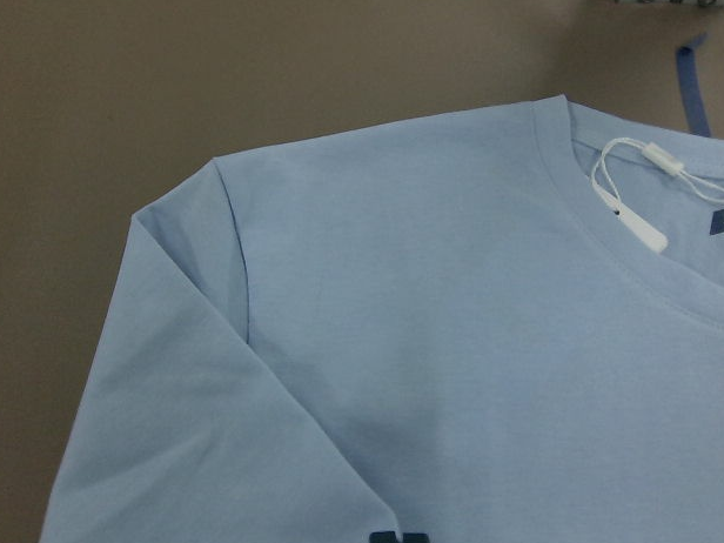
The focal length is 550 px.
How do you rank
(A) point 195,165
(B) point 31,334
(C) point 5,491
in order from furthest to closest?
(A) point 195,165
(B) point 31,334
(C) point 5,491

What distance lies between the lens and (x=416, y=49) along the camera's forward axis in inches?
10.89

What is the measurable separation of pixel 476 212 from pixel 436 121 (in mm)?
51

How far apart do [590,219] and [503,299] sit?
0.06 m

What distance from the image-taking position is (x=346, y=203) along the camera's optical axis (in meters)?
0.24

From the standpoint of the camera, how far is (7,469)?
189mm

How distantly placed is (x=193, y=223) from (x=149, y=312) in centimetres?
4.3

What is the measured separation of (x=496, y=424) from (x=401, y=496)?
0.04 metres

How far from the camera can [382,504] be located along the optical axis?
180 mm

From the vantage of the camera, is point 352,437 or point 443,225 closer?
point 352,437

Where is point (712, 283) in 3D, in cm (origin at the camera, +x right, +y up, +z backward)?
(14.7, -0.5, -22.9)

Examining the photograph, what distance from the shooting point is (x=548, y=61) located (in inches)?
10.87

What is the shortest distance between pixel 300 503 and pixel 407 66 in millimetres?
205

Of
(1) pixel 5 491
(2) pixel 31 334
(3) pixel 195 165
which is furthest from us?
(3) pixel 195 165

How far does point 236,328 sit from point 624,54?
0.24 metres

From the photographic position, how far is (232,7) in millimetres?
284

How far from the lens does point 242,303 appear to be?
8.57 inches

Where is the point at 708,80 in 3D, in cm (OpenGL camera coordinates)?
(17.5, 9.7, -27.5)

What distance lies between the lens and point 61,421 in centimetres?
19.7

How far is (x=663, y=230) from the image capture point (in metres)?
0.24

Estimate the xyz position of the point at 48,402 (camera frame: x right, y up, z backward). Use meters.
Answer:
(-0.115, -0.048, -0.199)

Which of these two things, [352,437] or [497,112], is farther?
[497,112]

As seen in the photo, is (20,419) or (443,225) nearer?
(20,419)
